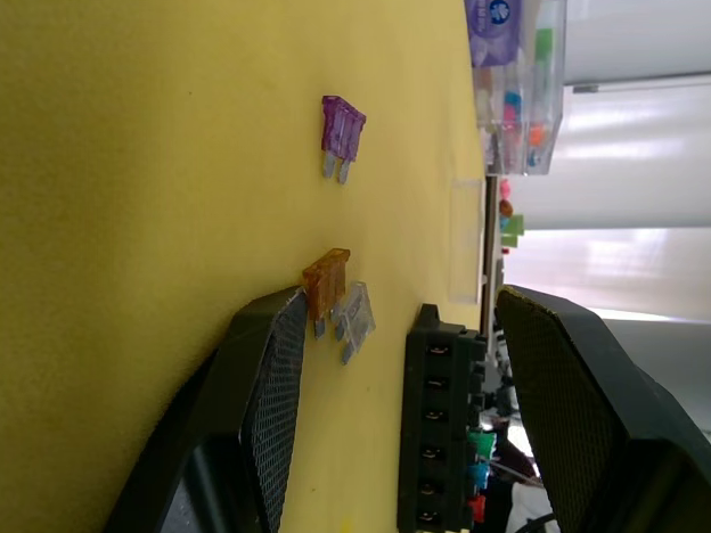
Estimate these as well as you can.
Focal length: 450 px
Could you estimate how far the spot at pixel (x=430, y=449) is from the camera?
20.3 centimetres
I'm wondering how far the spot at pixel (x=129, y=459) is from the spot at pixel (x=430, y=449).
16.6 centimetres
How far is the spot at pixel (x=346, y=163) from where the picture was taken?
12.4 centimetres
